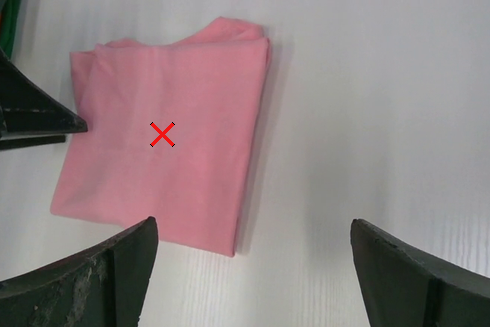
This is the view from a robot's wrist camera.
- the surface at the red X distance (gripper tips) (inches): 9.4
